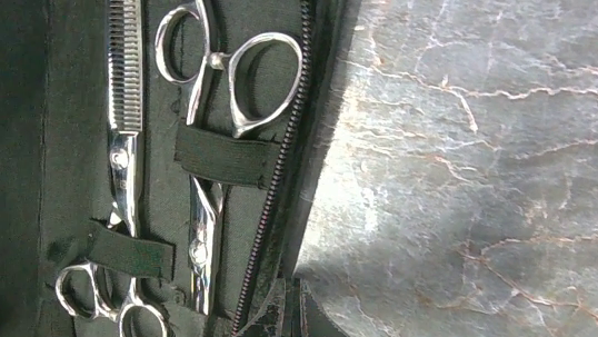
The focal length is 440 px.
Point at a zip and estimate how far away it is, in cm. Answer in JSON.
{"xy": [306, 57], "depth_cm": 12.9}
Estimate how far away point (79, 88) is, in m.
0.164
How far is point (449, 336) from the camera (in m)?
0.137
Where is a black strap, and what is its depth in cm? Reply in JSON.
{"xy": [217, 157], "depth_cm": 14.6}
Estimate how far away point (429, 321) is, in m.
0.139
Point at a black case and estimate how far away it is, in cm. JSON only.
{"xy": [27, 139], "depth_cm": 17.2}
